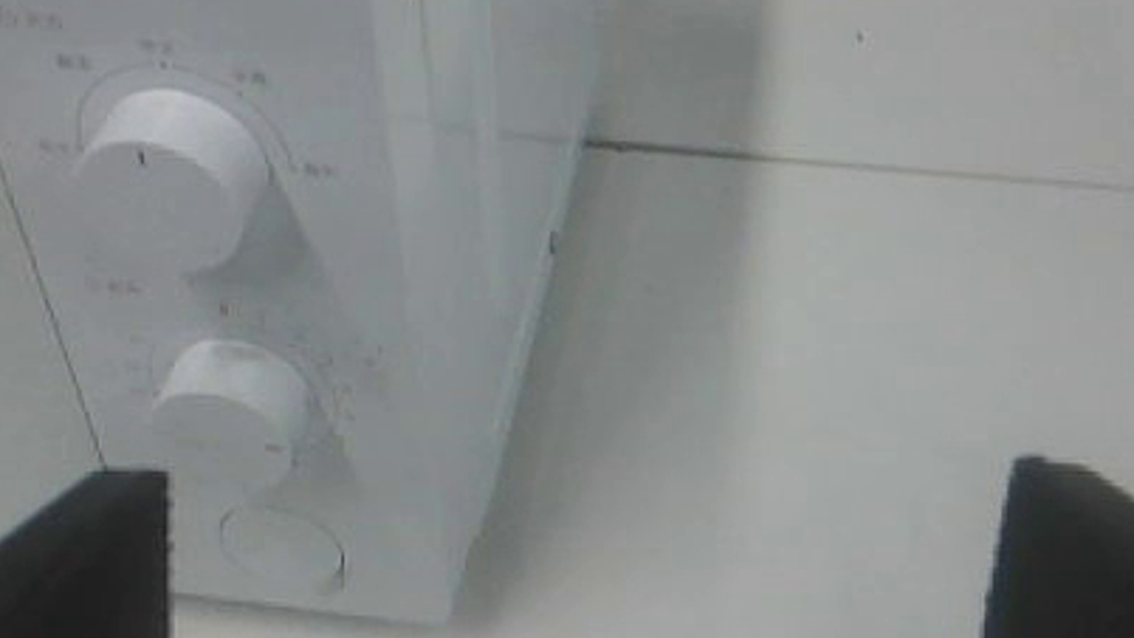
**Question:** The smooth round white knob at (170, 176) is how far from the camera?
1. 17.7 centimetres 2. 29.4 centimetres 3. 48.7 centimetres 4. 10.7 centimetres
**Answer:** 2

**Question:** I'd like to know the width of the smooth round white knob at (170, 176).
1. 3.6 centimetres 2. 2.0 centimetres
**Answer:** 1

